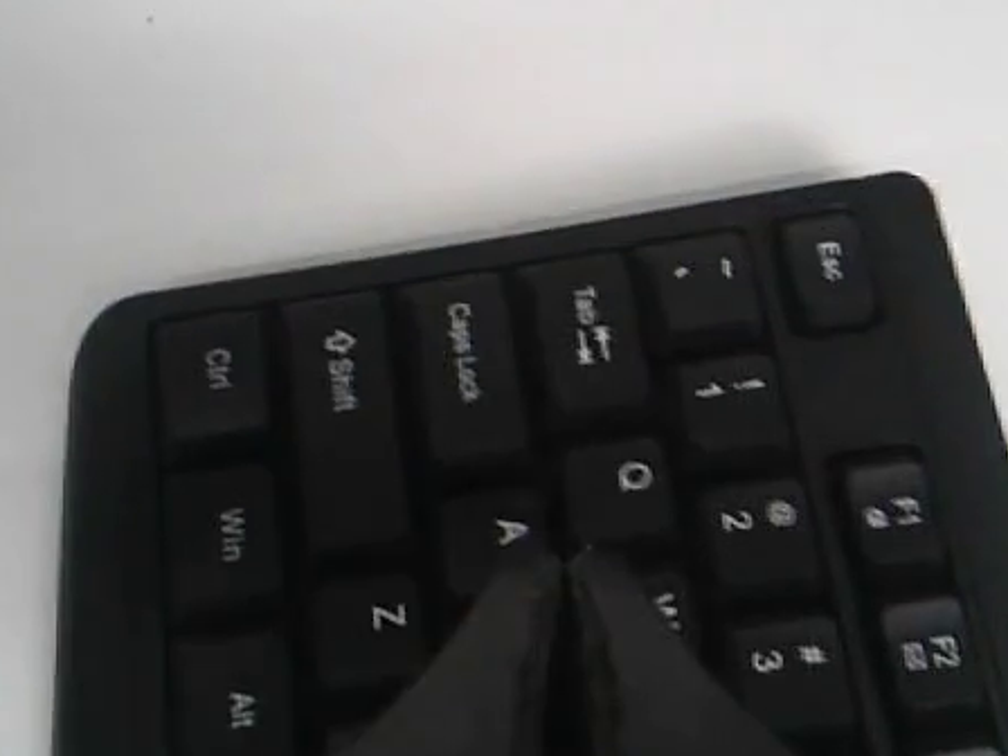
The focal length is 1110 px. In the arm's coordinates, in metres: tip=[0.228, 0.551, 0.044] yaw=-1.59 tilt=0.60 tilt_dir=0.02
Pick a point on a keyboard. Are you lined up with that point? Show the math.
Keyboard: at (727, 390)
Going straight down, the gripper lands at: (560, 679)
Offset right in the image ≈ 0.024 m
Offset up in the image ≈ 0.041 m
Image right, in the arm's axes = (cos(yaw), sin(yaw)) = (cos(-1.59), sin(-1.59)) = (-0.019, -1.000)
Image up, in the arm's axes = (-sin(yaw), cos(yaw)) = (1.000, -0.019)
Move = offset right * image right + offset up * image up = 0.024 * (-0.019, -1.000) + 0.041 * (1.000, -0.019) = (0.041, -0.025) m
New position = tip + move = (0.228, 0.551) + (0.041, -0.025) = (0.269, 0.526) m
Length of the move = sqrt(0.041^2 + (-0.025)^2) = 0.048 m
Lined up (within 0.02 m)? 0.048 >= 0.02, so no
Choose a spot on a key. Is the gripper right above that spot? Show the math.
Key: at (343, 401)
Going straight down, the gripper lands at: (560, 679)
Offset right in the image ≈ -0.033 m
Offset up in the image ≈ 0.039 m
Image right, in the arm's axes = (cos(yaw), sin(yaw)) = (cos(-1.59), sin(-1.59)) = (-0.019, -1.000)
Image up, in the arm's axes = (-sin(yaw), cos(yaw)) = (1.000, -0.019)
Move = offset right * image right + offset up * image up = -0.033 * (-0.019, -1.000) + 0.039 * (1.000, -0.019) = (0.040, 0.032) m
New position = tip + move = (0.228, 0.551) + (0.040, 0.032) = (0.268, 0.583) m
Length of the move = sqrt(0.040^2 + 0.032^2) = 0.051 m
Lined up (within 0.02 m)? 0.051 >= 0.02, so no
